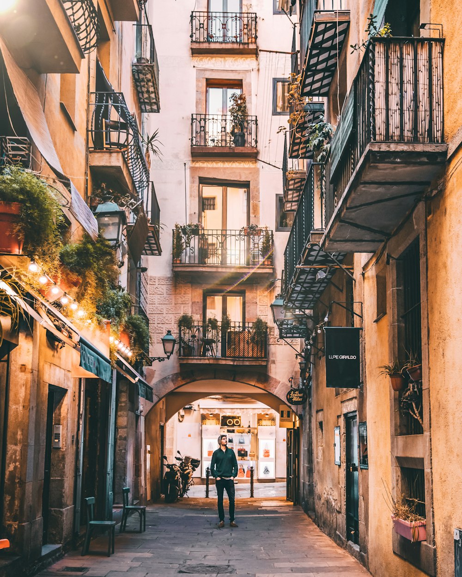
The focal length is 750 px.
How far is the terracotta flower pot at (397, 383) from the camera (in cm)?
878.1
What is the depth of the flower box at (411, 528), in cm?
762.1
